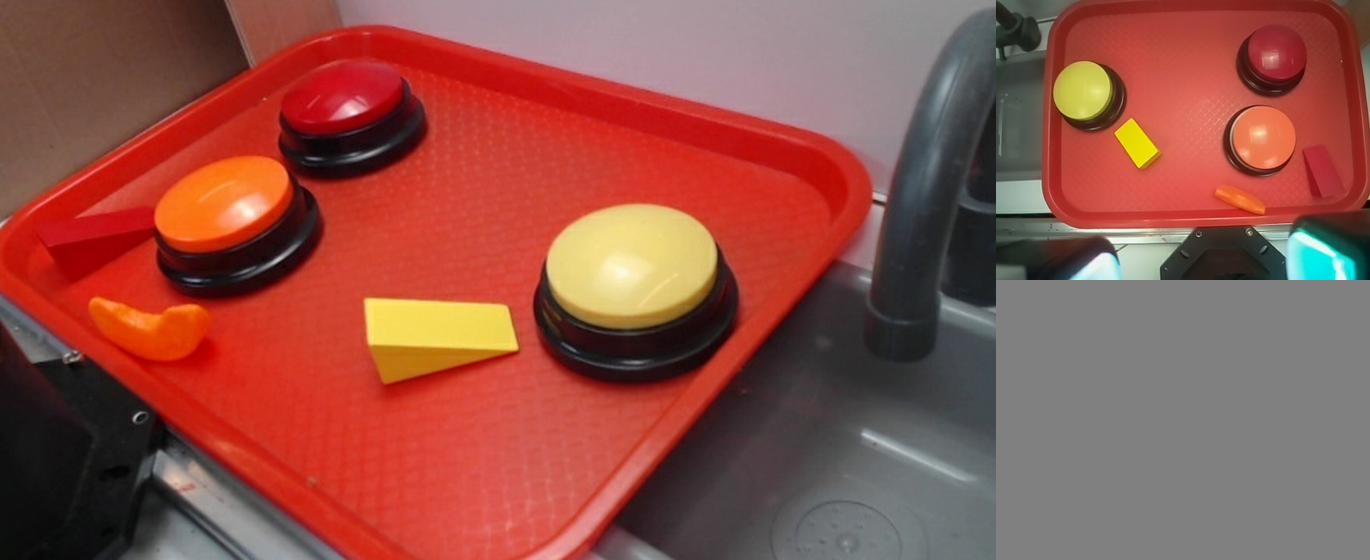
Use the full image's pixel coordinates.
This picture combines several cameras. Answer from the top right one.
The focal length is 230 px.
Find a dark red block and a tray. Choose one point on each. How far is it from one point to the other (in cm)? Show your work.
Dark red block: pixel (1323, 171), depth ≈ 29.0 cm
Tray: pixel (1197, 61), depth ≈ 30.7 cm
Gap in the image plane ≈ 22.1 cm
Depth gap = 30.7 - 29.0 = 1.7 cm
Total distance = √(gap in the image plane² + depth gap²) = √(22.1² + 1.7²) = 22.2 cm
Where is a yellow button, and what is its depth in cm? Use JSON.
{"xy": [1082, 90], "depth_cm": 26.9}
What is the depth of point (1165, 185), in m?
0.293
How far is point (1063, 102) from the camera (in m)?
0.269
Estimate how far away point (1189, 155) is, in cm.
29.6
